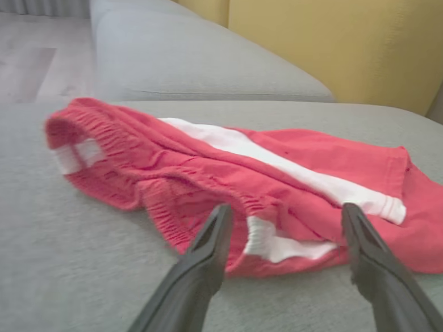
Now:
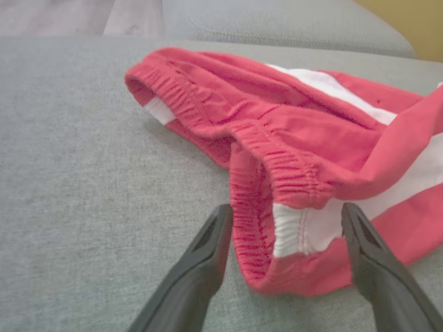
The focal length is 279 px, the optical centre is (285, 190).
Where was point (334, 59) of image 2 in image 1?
[247, 109]
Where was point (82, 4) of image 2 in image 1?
[15, 68]
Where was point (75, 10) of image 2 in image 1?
[7, 74]
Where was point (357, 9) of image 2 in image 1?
[280, 64]
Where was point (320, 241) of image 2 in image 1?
hidden
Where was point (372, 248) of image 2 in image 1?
on the gripper
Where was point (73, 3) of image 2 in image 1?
[5, 68]
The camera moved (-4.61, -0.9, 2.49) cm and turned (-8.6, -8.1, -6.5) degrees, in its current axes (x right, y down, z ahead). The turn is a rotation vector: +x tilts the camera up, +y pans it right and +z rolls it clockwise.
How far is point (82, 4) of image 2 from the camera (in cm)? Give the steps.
In image 1: (15, 68)
Lens distortion: too large to triangulate
Depth by eye ≈ 137.1 cm
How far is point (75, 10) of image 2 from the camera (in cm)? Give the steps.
In image 1: (7, 74)
Lens distortion: too large to triangulate
Depth by eye ≈ 130.2 cm
